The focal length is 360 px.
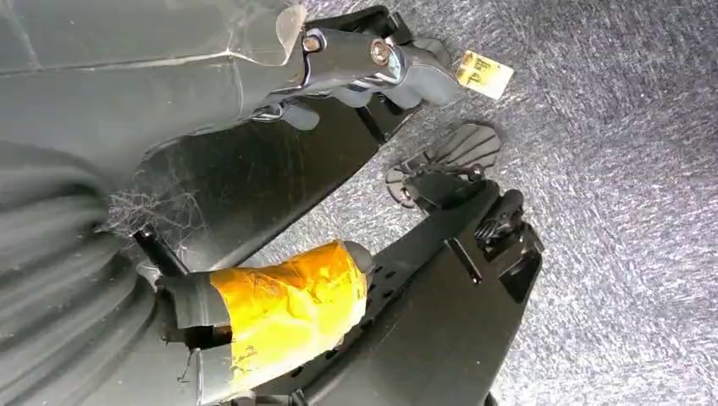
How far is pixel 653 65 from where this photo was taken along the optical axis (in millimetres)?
459

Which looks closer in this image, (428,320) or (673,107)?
(428,320)

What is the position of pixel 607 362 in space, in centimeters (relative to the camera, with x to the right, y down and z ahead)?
(43.3, 28.2, 64.2)

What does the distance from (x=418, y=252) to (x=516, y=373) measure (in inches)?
24.94

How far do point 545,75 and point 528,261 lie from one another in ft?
1.150

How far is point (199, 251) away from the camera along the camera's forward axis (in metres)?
0.161

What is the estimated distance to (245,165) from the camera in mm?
173

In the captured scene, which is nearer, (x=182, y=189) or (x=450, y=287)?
(x=182, y=189)

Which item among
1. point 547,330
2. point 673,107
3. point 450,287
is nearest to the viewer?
point 450,287

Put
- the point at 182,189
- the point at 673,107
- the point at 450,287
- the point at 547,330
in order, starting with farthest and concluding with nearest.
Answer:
the point at 547,330
the point at 673,107
the point at 450,287
the point at 182,189

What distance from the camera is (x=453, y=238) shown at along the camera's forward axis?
0.782 feet

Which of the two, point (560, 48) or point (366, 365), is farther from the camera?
point (560, 48)

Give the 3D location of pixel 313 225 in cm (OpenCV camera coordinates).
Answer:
(-11.0, 4.3, 77.1)

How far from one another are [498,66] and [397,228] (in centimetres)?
32.9

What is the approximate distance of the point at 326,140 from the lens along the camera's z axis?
20.2 centimetres

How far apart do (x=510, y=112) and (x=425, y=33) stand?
0.174 m

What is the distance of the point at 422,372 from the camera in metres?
0.195

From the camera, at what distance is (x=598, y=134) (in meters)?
0.511

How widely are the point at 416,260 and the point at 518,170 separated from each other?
0.407 m

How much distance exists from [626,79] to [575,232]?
0.765ft

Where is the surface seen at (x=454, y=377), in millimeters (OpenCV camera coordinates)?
(50, 98, 205)

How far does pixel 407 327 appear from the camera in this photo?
0.198 metres

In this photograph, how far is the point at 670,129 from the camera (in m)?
0.479
